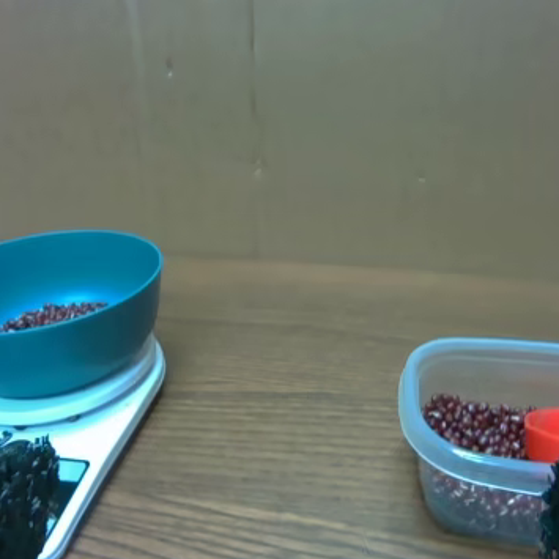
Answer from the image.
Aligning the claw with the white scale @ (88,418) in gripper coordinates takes 14.9 cm to the left and 15.6 cm down.
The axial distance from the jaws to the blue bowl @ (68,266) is 33.4 cm.
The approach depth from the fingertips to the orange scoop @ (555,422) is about 17.7 cm.
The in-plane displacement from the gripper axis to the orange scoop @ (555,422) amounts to 15.1 cm to the right and 13.7 cm down.
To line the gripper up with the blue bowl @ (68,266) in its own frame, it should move 20.9 cm to the left and 10.1 cm down.
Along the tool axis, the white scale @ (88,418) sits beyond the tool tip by 20.1 cm.
